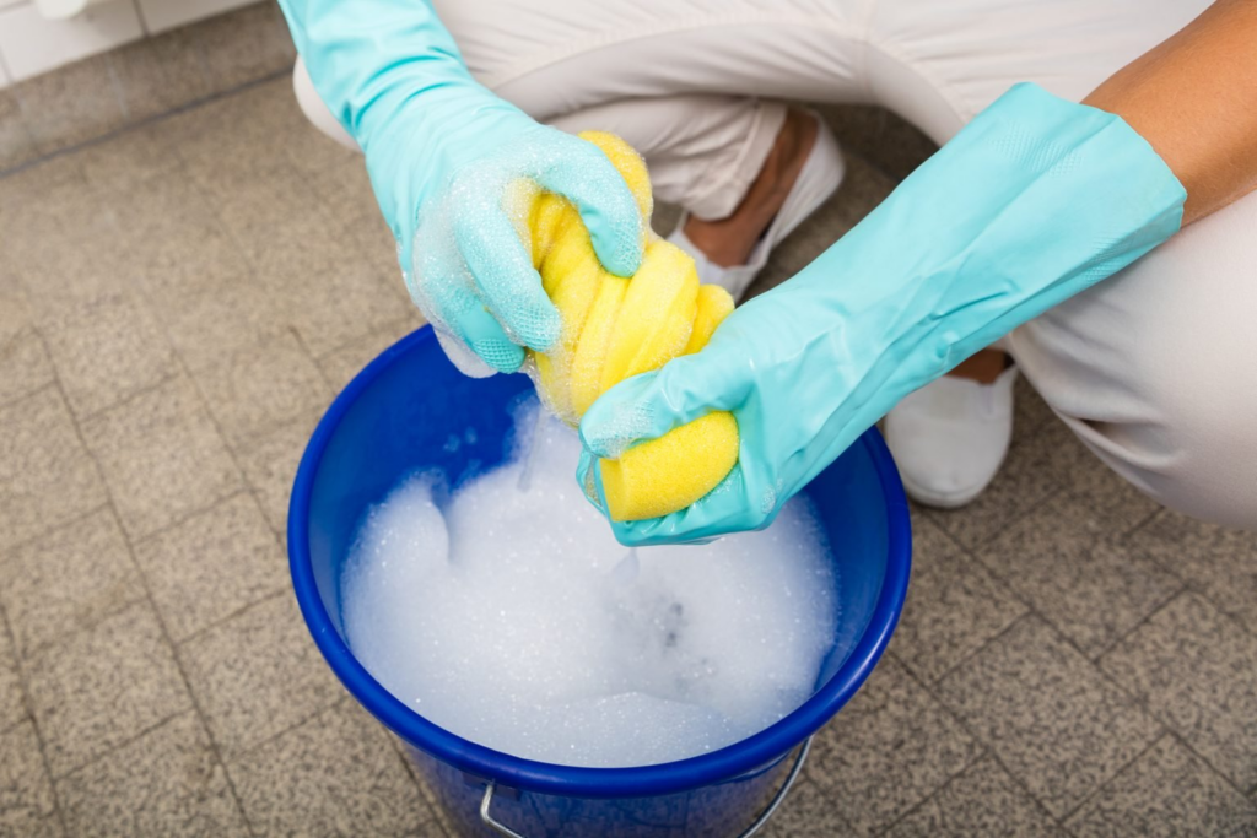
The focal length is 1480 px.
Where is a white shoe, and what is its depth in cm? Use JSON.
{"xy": [786, 219], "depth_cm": 102.3}
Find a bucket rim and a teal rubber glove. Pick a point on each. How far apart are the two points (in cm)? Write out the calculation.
Bucket rim: at (555, 773), depth ~ 59.5 cm
Teal rubber glove: at (899, 301), depth ~ 61.9 cm
Gap in the image plane ~ 23.9 cm
Depth gap = 61.9 - 59.5 = 2.4 cm
Straight-line distance = sqrt(gap in the image plane**2 + depth gap**2) = sqrt(23.9**2 + 2.4**2) = 24.0 cm
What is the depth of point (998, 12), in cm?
75.0
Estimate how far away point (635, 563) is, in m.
0.77
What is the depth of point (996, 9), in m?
0.75
